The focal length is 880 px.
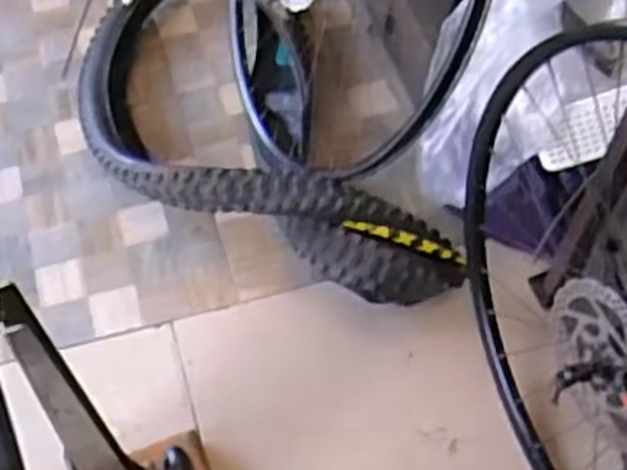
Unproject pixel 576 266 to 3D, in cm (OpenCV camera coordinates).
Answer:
(30.3, 3.6, 105.4)

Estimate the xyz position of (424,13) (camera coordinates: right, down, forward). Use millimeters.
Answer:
(151, -303, 1210)

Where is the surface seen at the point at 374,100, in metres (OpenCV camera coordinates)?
(0.096, -0.211, 1.385)

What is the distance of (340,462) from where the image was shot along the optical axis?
1049mm

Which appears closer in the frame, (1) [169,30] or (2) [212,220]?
(2) [212,220]

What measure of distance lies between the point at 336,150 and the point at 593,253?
0.50 m

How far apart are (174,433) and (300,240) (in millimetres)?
296

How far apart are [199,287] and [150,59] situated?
0.44 meters

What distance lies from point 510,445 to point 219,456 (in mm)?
344

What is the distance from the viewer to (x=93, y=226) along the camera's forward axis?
124.9 cm

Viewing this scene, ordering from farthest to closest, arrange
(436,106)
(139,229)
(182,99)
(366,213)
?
(182,99)
(139,229)
(366,213)
(436,106)

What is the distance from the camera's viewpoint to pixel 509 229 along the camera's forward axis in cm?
119.0

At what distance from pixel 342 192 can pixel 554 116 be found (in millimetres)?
269

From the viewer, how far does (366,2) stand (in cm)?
147.9

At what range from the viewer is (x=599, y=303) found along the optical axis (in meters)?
0.79

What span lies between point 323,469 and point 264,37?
69.6 centimetres

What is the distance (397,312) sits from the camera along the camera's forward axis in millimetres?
1161

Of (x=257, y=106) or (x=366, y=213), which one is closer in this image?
(x=366, y=213)

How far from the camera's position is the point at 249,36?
1395 mm

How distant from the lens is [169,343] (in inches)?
45.13

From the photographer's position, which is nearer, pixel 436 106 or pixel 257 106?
pixel 436 106

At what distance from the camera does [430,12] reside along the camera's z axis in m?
1.20

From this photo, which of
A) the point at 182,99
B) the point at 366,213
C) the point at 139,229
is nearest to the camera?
the point at 366,213
